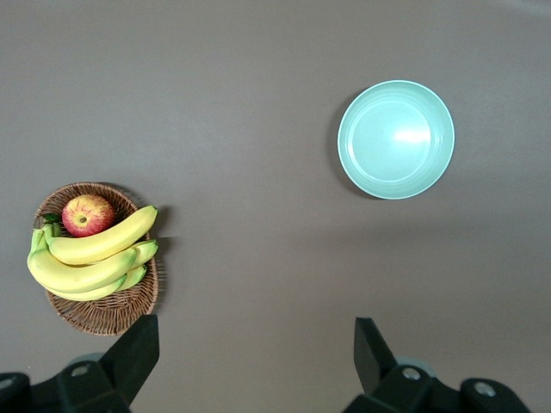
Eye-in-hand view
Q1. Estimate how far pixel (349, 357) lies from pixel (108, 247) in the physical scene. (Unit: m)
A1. 0.476 metres

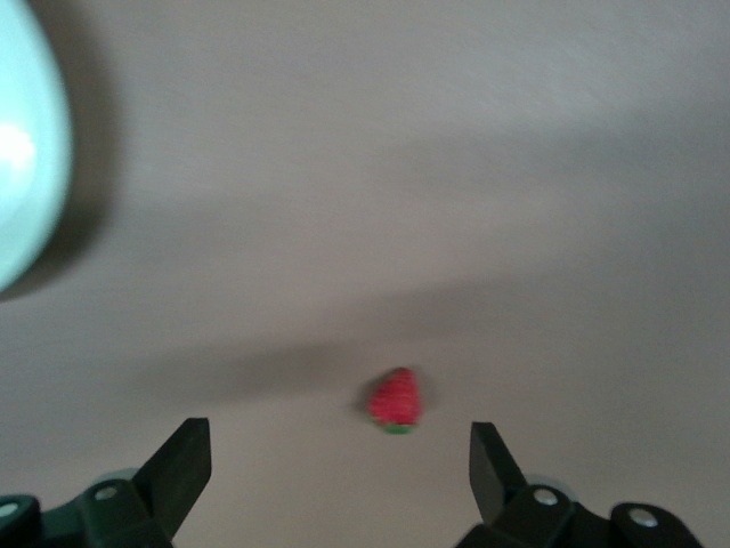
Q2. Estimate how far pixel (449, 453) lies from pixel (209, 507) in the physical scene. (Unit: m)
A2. 0.161 metres

